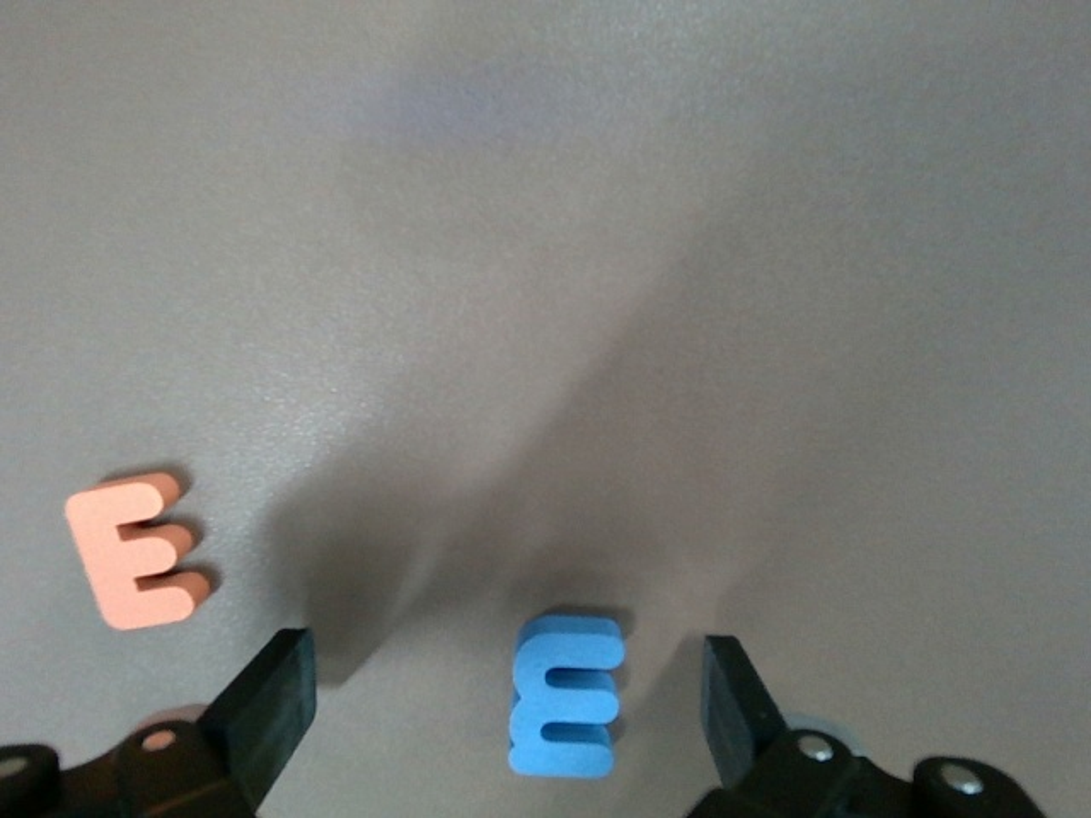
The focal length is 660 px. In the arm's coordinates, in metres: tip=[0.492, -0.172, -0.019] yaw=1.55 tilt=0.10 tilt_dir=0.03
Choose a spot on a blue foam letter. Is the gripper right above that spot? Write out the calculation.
Blue foam letter: pixel (566, 702)
Spot straight below the gripper: (509, 665)
Error right in the picture ≈ 0.013 m
Error up in the picture ≈ 0.002 m
Picture right, in the arm's axes = (cos(yaw), sin(yaw)) = (cos(1.55), sin(1.55)) = (0.021, 1.000)
Picture up, in the arm's axes = (-sin(yaw), cos(yaw)) = (-1.000, 0.021)
Move = error right * picture right + error up * picture up = 0.013 * (0.021, 1.000) + 0.002 * (-1.000, 0.021) = (-0.002, 0.013) m
Target = tip + move = (0.492, -0.172) + (-0.002, 0.013) = (0.490, -0.159) m
Distance to move = sqrt((-0.002)^2 + 0.013^2) = 0.013 m
Lined up (within 0.02 m)? 0.013 < 0.02, so yes
